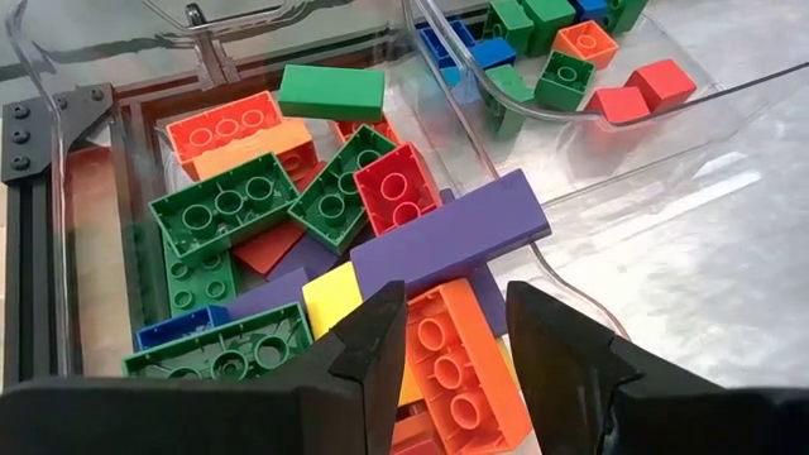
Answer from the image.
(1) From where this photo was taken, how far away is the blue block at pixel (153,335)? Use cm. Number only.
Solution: 17.5
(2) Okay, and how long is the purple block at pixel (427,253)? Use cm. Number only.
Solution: 7.4
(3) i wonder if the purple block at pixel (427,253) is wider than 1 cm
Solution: yes
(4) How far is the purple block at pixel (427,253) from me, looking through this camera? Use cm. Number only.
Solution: 15.4
